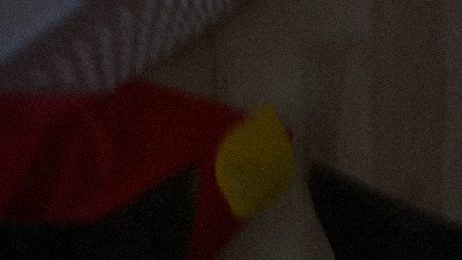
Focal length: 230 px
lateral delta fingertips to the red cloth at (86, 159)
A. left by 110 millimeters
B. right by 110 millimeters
A
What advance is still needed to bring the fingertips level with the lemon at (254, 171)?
10 millimeters
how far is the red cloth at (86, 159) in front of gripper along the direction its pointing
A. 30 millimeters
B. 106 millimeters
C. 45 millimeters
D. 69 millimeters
C
